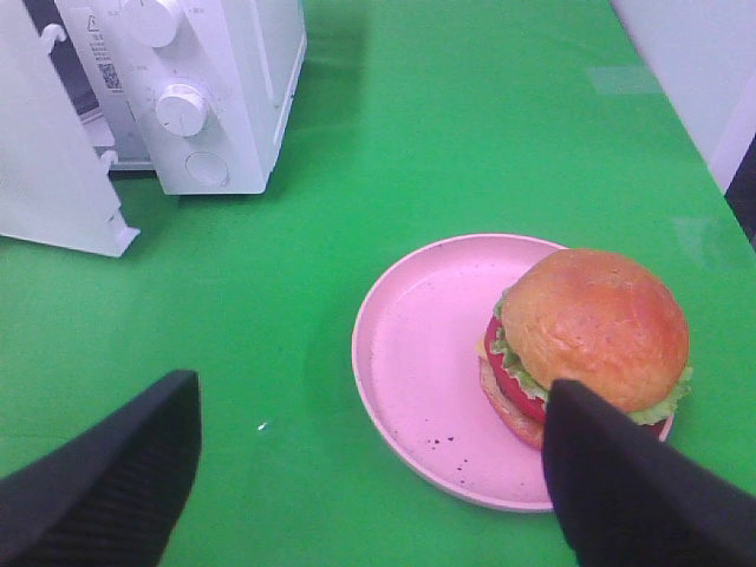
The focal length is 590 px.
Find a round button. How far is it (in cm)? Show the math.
Location: (150, 20)
Opposite edges: (125, 23), (178, 23)
Apparent size = 178 - 125 = 53 px
Real size ≈ 3.6 cm
Distance from the camera = focal length * real size / apparent size = 590 * 3.6 / 53 = 40.1 cm
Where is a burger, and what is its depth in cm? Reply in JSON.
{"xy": [588, 318], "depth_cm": 31.0}
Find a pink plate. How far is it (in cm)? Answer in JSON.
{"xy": [423, 315], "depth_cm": 43.7}
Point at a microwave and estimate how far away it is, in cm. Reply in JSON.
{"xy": [174, 89], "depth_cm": 44.5}
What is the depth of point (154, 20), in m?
0.397
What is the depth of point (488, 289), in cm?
45.1
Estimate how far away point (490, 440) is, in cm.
37.0
